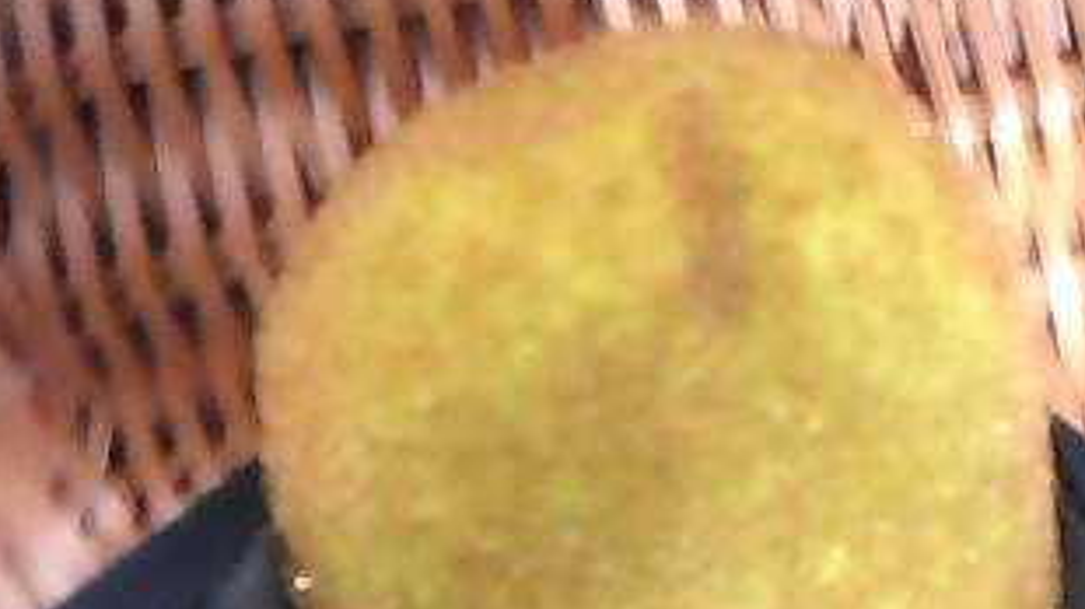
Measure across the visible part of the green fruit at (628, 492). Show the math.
Actual size ≈ 4.8 cm
Edge pixels: (281, 521), (1049, 457)
Size in pixels = √((1049 - 281)² + (521 - 457)²) = 771 px
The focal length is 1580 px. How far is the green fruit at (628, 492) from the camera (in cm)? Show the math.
Depth = focal length · actual size / size in pixels = 1580 · 4.8 / 771 = 9.8 cm
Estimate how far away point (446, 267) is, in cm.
9.6
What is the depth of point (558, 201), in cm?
9.6
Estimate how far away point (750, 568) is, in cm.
9.2
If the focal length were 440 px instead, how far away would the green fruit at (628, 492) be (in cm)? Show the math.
Depth = focal length · actual size / size in pixels = 440 · 4.8 / 771 = 2.7 cm
